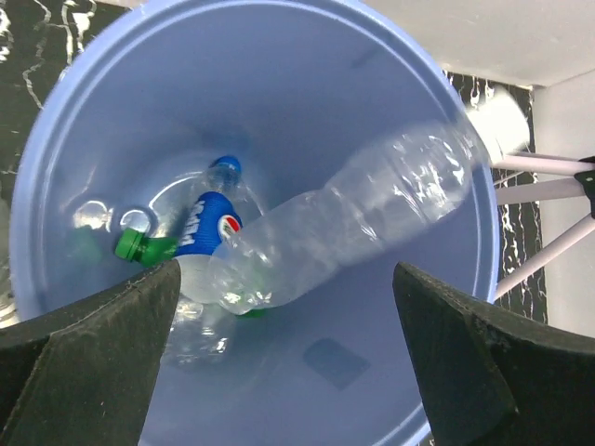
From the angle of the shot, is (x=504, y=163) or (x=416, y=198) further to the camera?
(x=504, y=163)

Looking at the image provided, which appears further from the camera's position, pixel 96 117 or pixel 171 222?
pixel 171 222

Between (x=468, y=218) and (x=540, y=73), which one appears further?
(x=540, y=73)

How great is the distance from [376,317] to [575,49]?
1.964 ft

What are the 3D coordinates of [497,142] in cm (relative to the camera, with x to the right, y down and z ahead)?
(11.6, -4.7, 20.2)

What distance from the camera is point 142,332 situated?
0.113 meters

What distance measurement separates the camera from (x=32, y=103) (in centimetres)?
35.5

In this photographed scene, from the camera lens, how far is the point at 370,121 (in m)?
0.254

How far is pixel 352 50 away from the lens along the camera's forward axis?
0.682ft

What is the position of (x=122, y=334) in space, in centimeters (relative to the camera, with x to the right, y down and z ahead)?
(-4.6, 3.0, 9.9)

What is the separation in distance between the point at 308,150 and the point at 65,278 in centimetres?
21.8

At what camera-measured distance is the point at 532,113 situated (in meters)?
0.694

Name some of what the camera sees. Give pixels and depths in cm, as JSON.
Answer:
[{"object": "blue label", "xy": [212, 219], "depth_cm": 30.5}, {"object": "bottle", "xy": [200, 249], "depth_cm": 27.8}, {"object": "bin", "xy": [84, 139], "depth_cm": 15.2}]

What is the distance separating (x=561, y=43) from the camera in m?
0.546

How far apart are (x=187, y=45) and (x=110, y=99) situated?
0.155 ft

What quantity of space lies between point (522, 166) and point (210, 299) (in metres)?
0.301

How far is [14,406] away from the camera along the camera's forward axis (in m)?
0.062

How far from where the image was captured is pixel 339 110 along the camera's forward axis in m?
0.260
